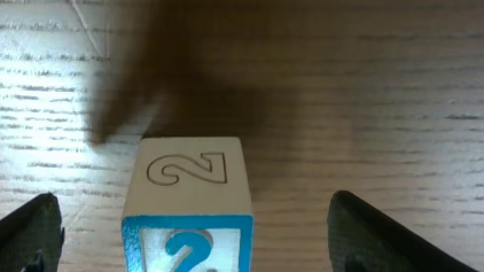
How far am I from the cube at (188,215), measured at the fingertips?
0.6 inches.

